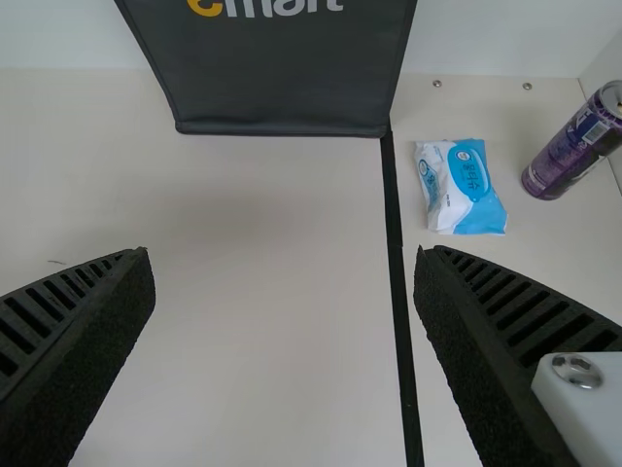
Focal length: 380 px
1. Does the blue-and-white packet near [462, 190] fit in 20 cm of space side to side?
Yes.
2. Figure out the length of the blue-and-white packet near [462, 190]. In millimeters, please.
118 mm.
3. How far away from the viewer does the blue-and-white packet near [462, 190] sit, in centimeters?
44.2 cm.
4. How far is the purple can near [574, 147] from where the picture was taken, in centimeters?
41.8 cm.
